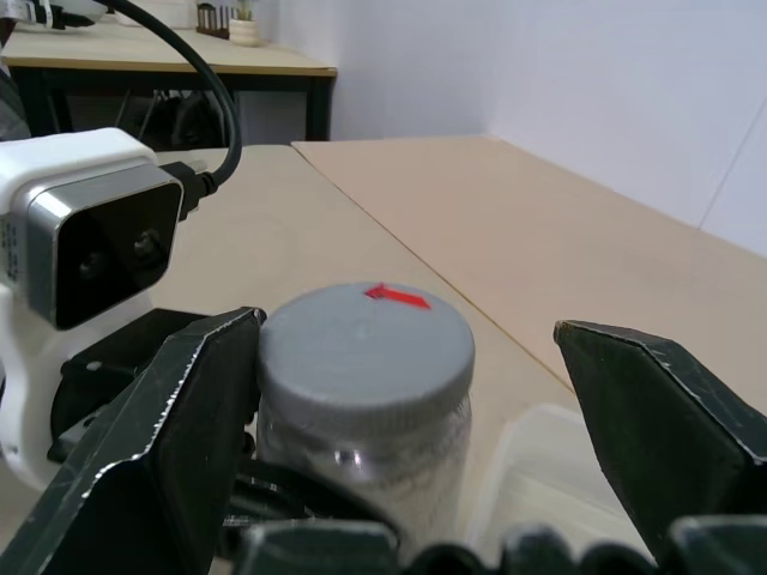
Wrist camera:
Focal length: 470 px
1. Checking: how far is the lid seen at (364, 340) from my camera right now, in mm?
93 millimeters
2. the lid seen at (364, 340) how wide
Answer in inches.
1.7 inches
